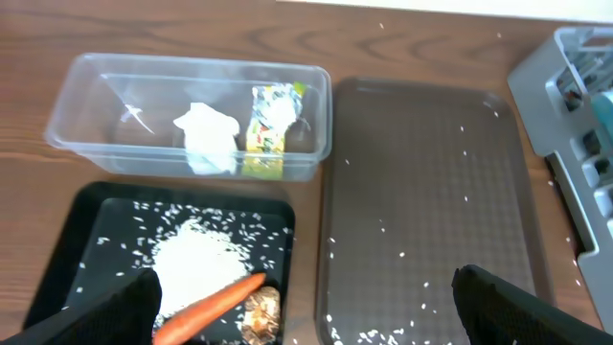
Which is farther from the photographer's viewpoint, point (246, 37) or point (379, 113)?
point (246, 37)

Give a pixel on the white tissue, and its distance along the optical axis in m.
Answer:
(207, 137), 0.438 m

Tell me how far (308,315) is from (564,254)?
363 millimetres

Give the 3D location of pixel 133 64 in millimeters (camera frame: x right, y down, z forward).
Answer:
(-225, -138, 395)

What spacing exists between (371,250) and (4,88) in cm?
59.5

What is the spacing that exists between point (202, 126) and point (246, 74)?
101 mm

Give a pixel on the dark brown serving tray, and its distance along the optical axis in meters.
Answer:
(432, 192), 0.445 meters

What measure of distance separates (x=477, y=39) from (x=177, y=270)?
0.631m

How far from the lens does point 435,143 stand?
0.477m

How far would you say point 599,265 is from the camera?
1.301 feet

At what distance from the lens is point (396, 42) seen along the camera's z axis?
55.7cm

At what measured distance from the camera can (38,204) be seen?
1.329 ft

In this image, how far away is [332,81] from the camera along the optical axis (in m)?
0.512

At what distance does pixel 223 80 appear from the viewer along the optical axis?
418 mm

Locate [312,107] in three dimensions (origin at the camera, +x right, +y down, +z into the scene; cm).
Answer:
(0.6, -9.2, 44.2)

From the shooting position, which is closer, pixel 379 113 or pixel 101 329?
pixel 101 329

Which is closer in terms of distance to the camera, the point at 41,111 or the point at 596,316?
the point at 596,316

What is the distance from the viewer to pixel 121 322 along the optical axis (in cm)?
7.7

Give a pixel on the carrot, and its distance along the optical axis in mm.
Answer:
[215, 299], 356 mm

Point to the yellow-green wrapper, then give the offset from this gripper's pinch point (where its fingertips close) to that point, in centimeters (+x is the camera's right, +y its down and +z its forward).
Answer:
(270,129), offset (-5.1, -9.3, 33.2)

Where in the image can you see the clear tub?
(86, 96)

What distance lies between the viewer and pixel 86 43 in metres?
0.511

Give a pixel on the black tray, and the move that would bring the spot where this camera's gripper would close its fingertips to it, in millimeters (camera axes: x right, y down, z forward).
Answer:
(86, 239), offset (-276, 49, 288)
